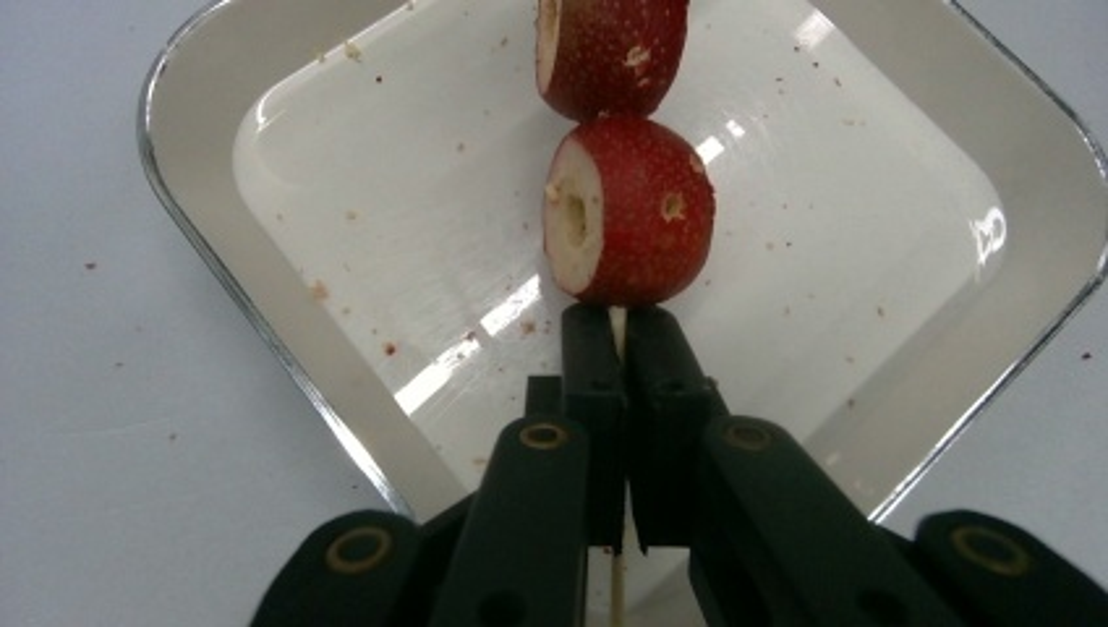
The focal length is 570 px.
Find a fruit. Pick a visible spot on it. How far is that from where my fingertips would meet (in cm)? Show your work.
Where the fingertips would meet: pixel (602, 351), depth ≈ 11.4 cm
Fruit: pixel (628, 207), depth ≈ 7.8 cm
Forward = object depth − fingertip depth = 7.8 − 11.4 = -3.6 cm
Right of the fingertips ≈ 0.0 cm
Down from the fingertips ≈ -2.2 cm
Total distance = √(forward² + right² + down²) = √((-3.6)² + 0.0² + (-2.2)²) = 4.2 cm
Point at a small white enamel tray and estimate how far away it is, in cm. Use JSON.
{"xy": [351, 131], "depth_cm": 12.2}
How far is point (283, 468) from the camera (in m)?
0.11
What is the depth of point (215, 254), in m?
0.10
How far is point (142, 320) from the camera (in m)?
0.11
